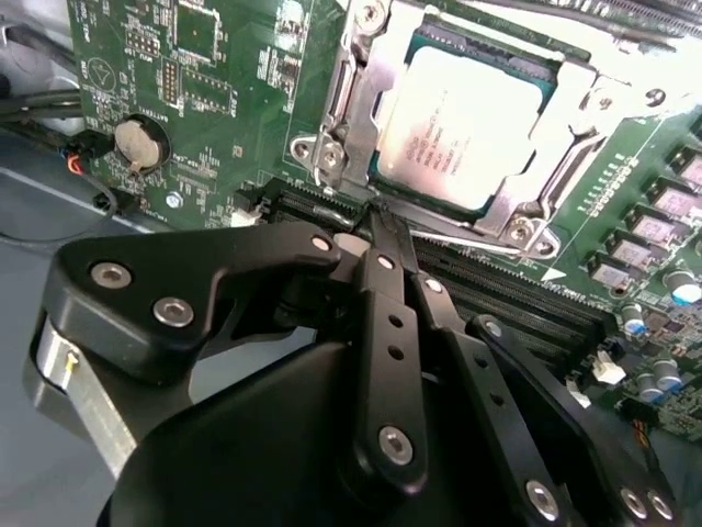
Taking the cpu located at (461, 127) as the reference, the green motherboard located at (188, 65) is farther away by 2.3 cm.
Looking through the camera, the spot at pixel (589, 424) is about 9.6 cm away.
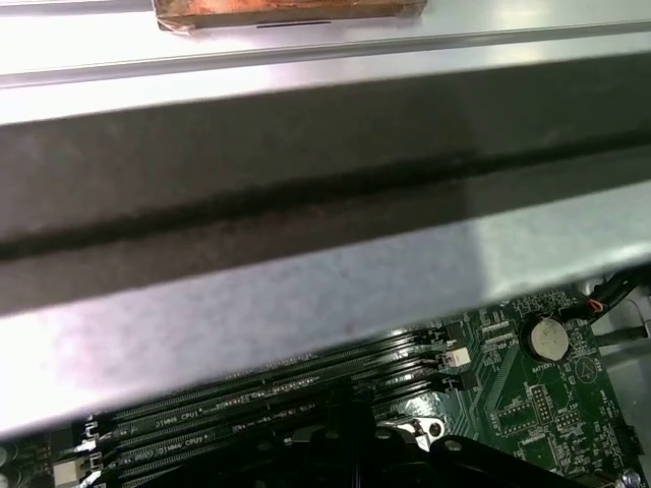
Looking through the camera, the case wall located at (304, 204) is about 2.8 cm away.
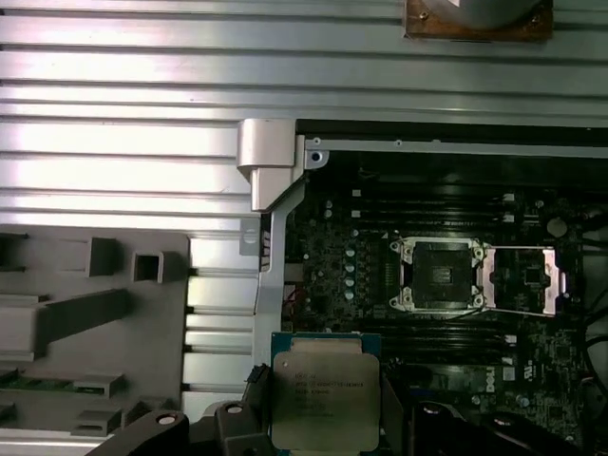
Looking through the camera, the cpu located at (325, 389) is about 14.8 cm away.
